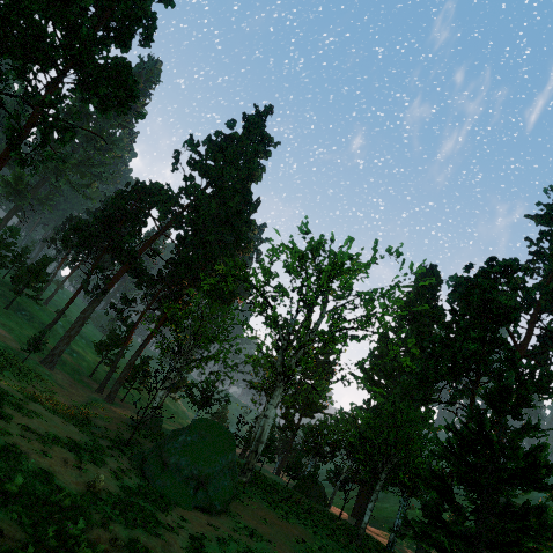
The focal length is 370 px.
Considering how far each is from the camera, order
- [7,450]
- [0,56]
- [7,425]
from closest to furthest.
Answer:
[7,450] < [7,425] < [0,56]

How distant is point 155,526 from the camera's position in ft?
46.1

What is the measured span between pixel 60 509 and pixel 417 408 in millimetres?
47471

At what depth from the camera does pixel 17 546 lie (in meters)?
8.04

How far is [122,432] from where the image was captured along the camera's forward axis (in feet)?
94.7

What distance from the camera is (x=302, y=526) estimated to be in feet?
74.8

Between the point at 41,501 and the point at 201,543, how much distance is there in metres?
8.56

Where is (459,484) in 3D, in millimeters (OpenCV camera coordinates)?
(10725, 12313, 21578)

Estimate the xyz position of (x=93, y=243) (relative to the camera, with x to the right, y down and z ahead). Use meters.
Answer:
(-20.06, -3.44, 39.45)

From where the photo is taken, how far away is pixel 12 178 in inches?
2606

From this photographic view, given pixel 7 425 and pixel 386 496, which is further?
pixel 386 496

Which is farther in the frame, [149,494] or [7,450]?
[149,494]

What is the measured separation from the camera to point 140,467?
72.9ft

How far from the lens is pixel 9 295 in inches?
1992

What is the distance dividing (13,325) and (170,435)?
97.4 feet

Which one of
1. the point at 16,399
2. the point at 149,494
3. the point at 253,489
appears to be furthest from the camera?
the point at 253,489

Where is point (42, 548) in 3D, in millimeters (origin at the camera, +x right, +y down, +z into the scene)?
(-5970, 6941, 8493)

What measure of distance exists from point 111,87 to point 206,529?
31.2 metres

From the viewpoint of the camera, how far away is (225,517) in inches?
813

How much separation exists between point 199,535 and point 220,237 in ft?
105

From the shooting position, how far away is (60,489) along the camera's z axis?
11914 mm

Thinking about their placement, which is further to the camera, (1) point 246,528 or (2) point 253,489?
(2) point 253,489

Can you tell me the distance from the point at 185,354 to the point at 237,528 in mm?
18122
